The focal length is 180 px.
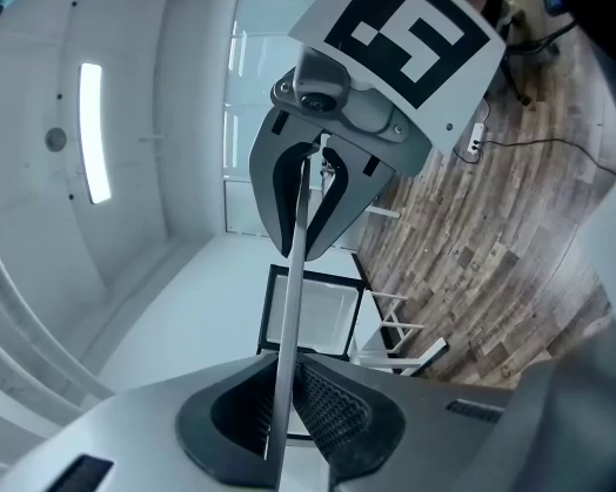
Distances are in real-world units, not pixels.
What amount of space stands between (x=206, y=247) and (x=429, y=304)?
2.881 metres

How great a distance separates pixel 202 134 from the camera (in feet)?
6.843

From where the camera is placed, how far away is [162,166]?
6.951 feet

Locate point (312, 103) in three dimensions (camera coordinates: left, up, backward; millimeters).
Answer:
(-4, 83, -91)

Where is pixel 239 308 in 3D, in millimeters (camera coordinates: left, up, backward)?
(652, -592, -1543)

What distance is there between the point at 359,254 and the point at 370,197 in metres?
2.911

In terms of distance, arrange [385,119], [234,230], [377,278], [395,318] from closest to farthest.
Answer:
[385,119] → [395,318] → [377,278] → [234,230]

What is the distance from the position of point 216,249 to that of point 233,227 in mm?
589

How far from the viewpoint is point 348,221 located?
12.9 cm

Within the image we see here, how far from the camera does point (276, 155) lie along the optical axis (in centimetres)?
11.9

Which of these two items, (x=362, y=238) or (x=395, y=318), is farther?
(x=362, y=238)

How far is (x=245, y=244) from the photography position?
2716mm

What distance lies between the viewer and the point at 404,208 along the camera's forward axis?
185.2cm

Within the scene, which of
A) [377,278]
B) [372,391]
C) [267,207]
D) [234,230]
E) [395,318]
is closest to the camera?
[372,391]

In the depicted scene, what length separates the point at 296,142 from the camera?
114mm

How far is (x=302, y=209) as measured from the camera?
13.4cm

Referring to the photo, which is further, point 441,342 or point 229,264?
point 229,264

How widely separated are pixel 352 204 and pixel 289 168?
5.6 centimetres

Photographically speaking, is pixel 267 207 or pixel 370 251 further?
pixel 370 251

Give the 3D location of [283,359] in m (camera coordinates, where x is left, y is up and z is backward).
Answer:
(0.012, -0.064, -0.087)

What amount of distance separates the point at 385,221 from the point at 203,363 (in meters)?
2.451

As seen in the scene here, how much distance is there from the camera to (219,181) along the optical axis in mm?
2448

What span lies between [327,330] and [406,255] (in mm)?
1314
